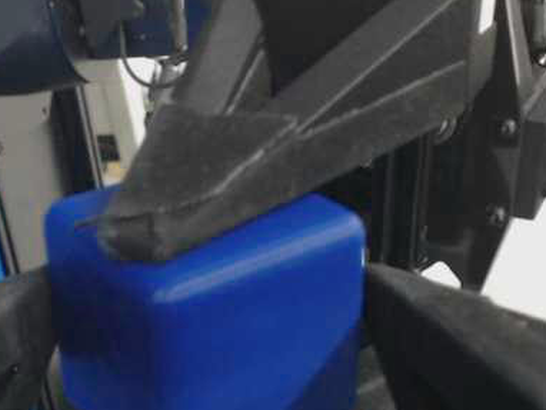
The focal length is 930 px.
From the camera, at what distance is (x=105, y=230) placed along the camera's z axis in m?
0.134

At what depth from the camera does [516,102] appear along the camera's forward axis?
218 millimetres

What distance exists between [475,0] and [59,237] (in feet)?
0.293

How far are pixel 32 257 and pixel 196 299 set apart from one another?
1.935 ft

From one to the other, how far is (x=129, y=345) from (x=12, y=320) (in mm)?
17

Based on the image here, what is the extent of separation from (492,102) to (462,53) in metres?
0.046

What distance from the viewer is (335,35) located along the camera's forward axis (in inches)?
7.30

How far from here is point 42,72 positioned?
0.584 meters

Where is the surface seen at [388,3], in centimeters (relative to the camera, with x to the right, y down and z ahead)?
(2.2, -3.9, 18.2)

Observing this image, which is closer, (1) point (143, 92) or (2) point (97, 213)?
(2) point (97, 213)

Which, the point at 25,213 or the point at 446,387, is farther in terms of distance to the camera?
the point at 25,213

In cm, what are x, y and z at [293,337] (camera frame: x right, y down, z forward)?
(0.3, 2.1, 14.4)

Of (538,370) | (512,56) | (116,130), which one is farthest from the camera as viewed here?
(116,130)

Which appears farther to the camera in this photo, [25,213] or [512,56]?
[25,213]

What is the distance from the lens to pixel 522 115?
218 millimetres

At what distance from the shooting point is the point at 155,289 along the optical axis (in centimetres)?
12.7

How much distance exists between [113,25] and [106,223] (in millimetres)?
469

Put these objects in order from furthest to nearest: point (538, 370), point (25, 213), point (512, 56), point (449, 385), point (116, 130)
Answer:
1. point (116, 130)
2. point (25, 213)
3. point (512, 56)
4. point (449, 385)
5. point (538, 370)

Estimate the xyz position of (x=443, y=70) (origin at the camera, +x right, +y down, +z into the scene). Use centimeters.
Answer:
(3.1, -2.5, 17.4)

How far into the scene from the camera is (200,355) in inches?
5.19

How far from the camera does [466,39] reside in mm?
177

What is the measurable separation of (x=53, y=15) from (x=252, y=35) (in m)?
0.404

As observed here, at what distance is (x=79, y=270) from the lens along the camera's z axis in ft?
0.457
